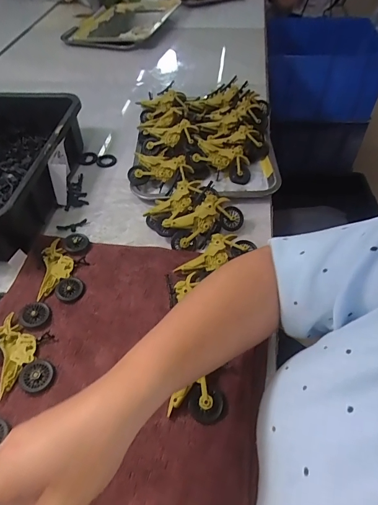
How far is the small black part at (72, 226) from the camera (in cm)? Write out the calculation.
Edges: (56, 229), (87, 221)
Real size ≈ 5.1 cm
Size in the image = √((87 − 56)² + (229 − 221)²) = 32 px
Focal length ≈ 350 px
Distance from the camera = focal length × real size / size in the image = 350 × 5.1 / 32 = 55.8 cm
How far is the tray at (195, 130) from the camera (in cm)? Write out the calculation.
Edges: (128, 178), (280, 177)
Real size ≈ 29.7 cm
Size in the image = √((280 − 128)² + (178 − 177)²) = 152 px
Distance from the camera = focal length × real size / size in the image = 350 × 29.7 / 152 = 68.4 cm
